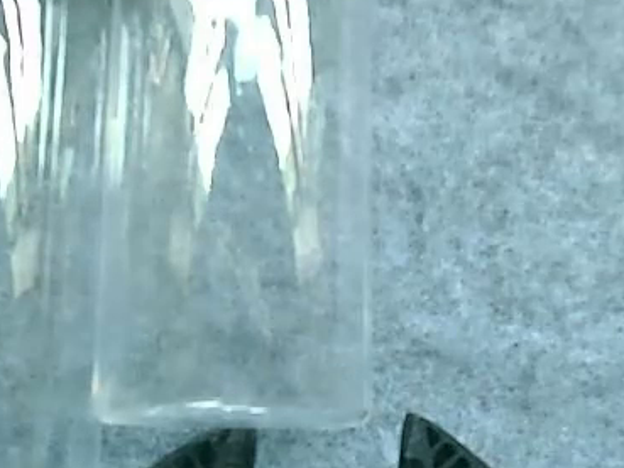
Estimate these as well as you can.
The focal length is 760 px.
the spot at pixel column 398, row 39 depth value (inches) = 6
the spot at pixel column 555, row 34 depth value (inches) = 6
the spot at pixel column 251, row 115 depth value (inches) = 6
